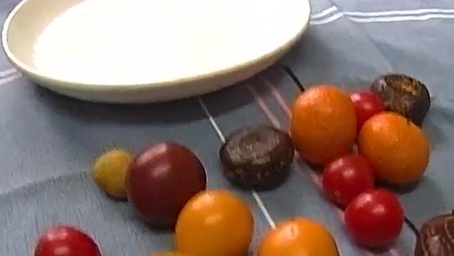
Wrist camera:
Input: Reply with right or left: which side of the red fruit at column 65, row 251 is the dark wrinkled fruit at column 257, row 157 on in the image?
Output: Right.
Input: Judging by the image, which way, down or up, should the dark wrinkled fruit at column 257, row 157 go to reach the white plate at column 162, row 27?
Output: Up.
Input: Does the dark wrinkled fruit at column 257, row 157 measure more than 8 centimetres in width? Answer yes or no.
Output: No.
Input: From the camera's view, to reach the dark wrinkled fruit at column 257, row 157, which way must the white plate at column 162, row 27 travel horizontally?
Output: Right.
